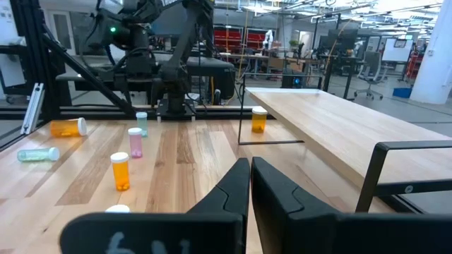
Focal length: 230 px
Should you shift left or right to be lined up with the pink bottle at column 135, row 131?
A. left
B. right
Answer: A
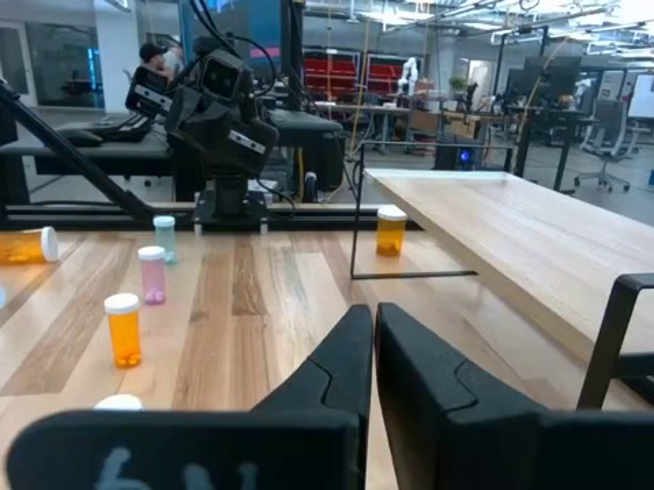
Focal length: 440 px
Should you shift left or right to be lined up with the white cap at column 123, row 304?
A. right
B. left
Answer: B
